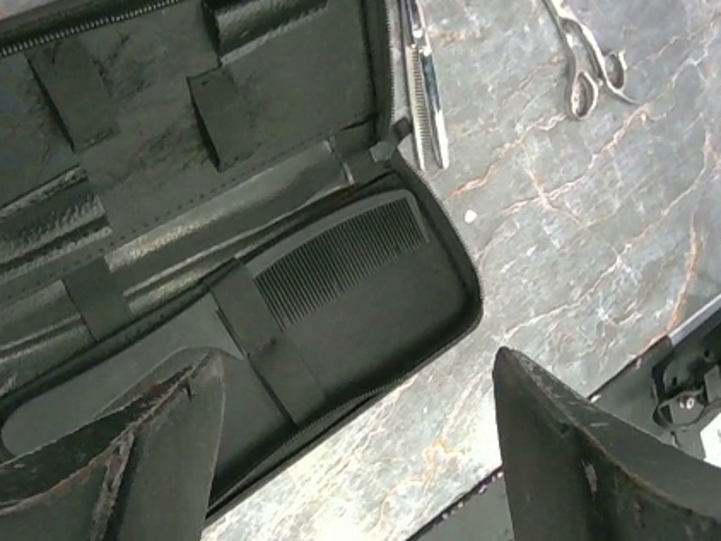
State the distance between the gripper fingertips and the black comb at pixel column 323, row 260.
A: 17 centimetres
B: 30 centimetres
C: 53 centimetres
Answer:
A
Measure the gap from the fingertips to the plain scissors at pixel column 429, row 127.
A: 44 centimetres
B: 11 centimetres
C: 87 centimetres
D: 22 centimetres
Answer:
D
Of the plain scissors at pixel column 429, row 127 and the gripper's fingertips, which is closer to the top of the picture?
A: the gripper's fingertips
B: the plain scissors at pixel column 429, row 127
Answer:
B
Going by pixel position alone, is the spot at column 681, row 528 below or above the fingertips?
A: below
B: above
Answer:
A
